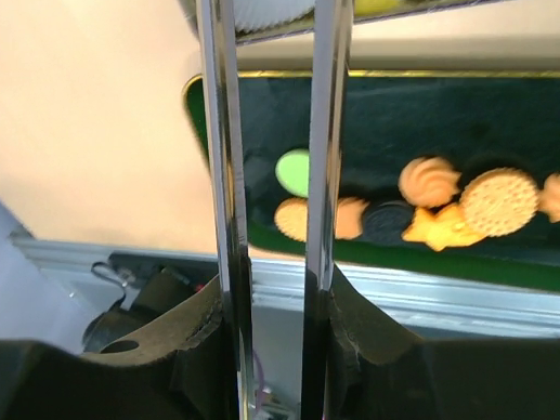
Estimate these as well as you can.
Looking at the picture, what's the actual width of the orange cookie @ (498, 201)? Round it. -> 5 centimeters
